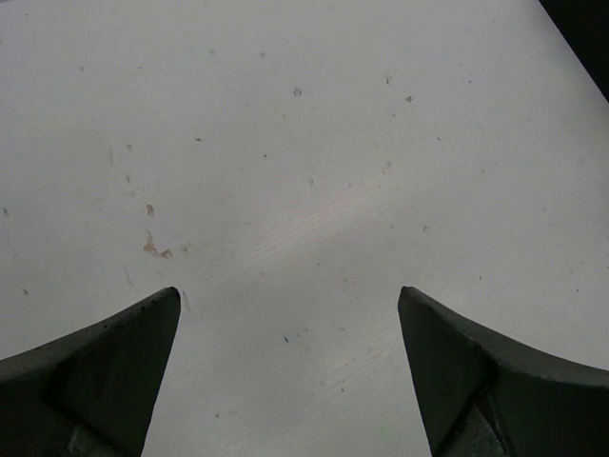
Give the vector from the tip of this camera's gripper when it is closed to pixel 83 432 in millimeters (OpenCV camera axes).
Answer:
(-43, 21, -66)

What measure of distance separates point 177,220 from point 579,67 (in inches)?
17.65

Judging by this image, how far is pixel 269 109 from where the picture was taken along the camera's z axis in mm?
326

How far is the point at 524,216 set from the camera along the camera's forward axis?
0.36 metres

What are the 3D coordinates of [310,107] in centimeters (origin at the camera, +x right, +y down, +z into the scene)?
(0.0, -11.2, 33.4)

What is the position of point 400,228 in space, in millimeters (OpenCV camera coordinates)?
(81, -3, 336)

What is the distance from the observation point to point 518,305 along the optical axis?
35.0 cm

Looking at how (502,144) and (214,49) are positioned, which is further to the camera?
(502,144)

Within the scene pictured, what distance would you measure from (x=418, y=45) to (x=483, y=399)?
0.37 m

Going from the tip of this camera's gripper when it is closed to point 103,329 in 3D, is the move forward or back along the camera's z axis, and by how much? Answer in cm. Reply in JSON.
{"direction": "back", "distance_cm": 5.2}

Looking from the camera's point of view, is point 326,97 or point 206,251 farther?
point 326,97

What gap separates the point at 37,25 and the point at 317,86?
234 millimetres

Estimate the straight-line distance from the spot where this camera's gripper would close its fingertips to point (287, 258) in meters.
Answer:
0.16

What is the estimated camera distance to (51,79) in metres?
0.29

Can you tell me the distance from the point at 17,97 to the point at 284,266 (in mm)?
249

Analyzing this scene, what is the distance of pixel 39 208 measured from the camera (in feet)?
0.92

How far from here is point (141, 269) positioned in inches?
11.36

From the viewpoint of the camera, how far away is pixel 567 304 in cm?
36.0

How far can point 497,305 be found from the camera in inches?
13.60

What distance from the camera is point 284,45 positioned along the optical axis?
0.34 meters

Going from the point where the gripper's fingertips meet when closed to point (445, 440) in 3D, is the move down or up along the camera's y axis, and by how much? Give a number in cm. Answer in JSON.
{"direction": "down", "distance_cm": 3.3}

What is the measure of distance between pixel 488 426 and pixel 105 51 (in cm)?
36.4

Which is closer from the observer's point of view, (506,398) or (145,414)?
(506,398)

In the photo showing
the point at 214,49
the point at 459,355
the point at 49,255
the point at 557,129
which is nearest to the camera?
the point at 459,355

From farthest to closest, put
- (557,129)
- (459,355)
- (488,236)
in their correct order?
1. (557,129)
2. (488,236)
3. (459,355)

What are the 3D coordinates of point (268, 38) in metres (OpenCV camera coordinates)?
(-0.038, -0.176, 0.336)

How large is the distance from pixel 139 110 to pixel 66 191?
8.6 centimetres
